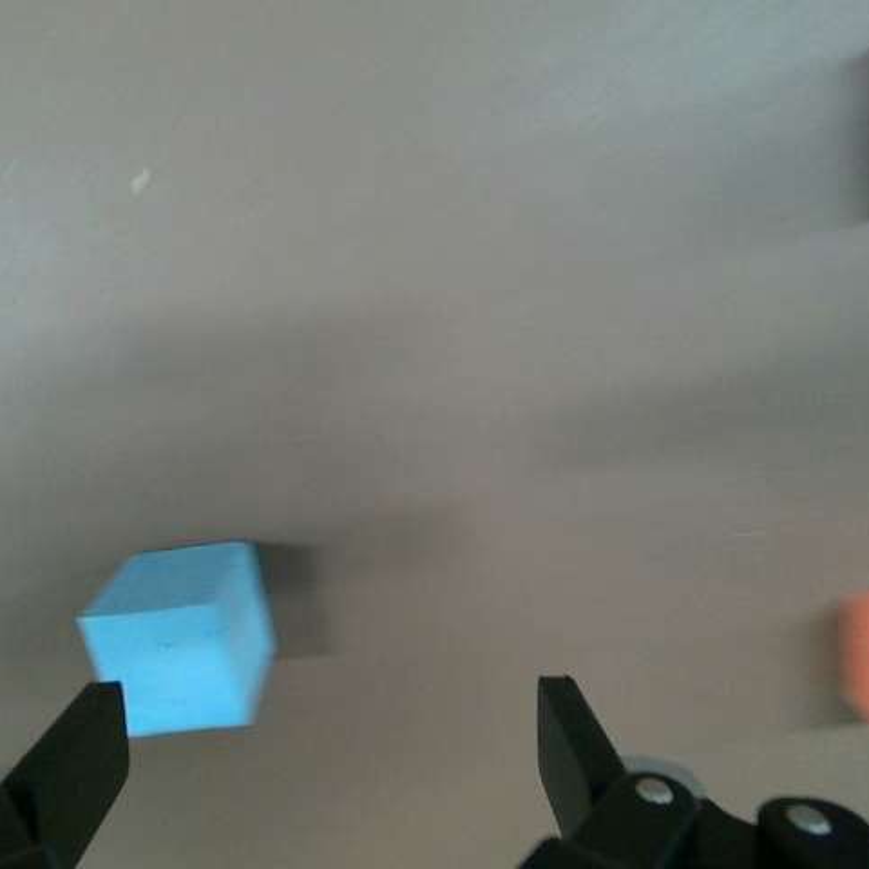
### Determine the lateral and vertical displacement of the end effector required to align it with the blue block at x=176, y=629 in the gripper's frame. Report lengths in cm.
6.8 centimeters left / 2.8 centimeters down

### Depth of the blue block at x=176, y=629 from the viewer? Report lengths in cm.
27.4 centimeters

